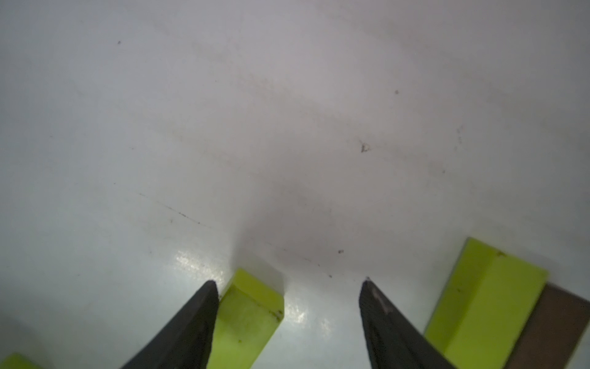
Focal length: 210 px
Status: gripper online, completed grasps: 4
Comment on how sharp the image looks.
Somewhat soft and blurry
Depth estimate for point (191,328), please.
About 71 mm.
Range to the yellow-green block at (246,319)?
About 95 mm.
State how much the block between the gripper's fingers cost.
I can't tell what the block cost from a photo.
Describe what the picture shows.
Two dark gripper fingers reach over a scuffed, pale surface with a yellow-green block between them, and more yellow-green and a dark brown block near the lower edges.
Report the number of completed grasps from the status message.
4 grasps
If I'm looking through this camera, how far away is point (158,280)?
About 110 mm.
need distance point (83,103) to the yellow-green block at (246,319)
About 124 mm.
